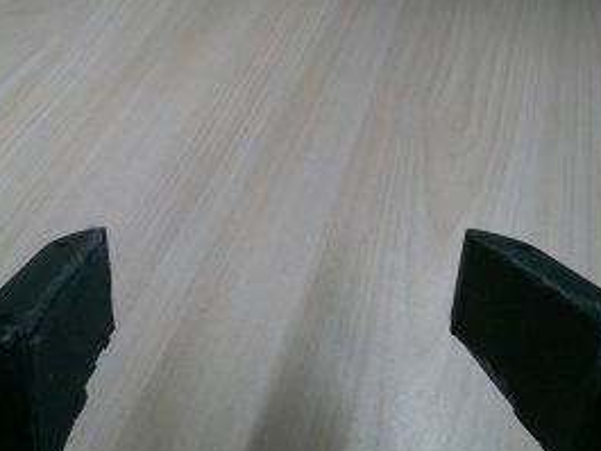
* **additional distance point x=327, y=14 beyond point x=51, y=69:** 5.3 centimeters
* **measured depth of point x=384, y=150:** 18.7 centimeters
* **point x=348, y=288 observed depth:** 15.2 centimeters
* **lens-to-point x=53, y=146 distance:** 15.5 centimeters
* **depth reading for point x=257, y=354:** 13.5 centimeters
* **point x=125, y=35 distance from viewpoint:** 19.1 centimeters
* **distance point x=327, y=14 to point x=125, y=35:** 9.1 centimeters
